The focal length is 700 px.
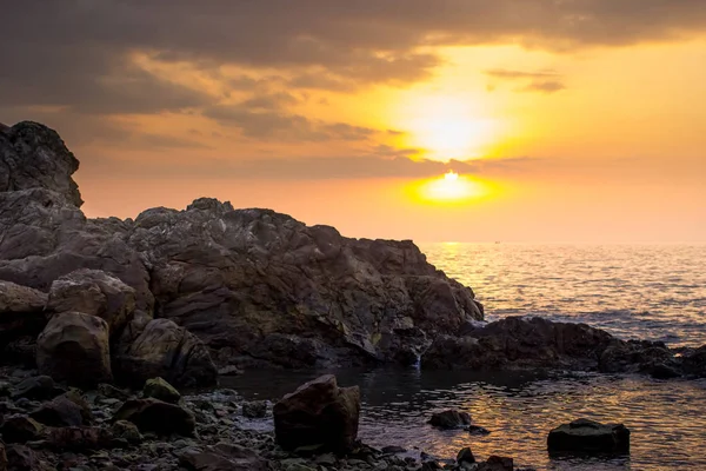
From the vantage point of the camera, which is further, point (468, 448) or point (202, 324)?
point (202, 324)

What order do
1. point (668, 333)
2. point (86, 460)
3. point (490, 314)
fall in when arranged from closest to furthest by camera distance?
point (86, 460)
point (668, 333)
point (490, 314)

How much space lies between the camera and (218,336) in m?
48.8

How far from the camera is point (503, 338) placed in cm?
4950

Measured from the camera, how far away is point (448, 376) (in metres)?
45.1

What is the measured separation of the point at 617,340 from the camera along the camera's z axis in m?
49.8

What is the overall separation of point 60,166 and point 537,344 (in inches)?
1798

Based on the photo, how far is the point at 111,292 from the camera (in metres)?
38.9

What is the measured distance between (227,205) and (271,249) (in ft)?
31.3

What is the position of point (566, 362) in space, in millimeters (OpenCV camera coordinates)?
(14696, 8704, 48469)

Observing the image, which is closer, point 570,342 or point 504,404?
point 504,404

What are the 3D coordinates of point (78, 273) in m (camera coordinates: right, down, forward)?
(-15.53, 2.16, 39.81)

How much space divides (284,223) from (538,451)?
35834 mm

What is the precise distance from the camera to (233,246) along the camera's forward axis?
54.7 m

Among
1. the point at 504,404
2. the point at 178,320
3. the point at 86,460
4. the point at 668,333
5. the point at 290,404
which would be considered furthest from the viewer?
the point at 668,333

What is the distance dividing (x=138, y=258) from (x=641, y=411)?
33016 mm

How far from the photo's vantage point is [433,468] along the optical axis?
24.1 meters

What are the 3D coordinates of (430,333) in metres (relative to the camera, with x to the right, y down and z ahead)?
(6.07, 7.73, 55.44)

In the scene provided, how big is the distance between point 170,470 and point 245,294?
32133mm

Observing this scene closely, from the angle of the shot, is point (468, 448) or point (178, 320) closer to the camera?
point (468, 448)

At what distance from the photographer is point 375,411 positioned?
1357 inches

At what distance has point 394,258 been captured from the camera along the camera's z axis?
63344 mm

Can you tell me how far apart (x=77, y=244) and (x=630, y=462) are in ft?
121
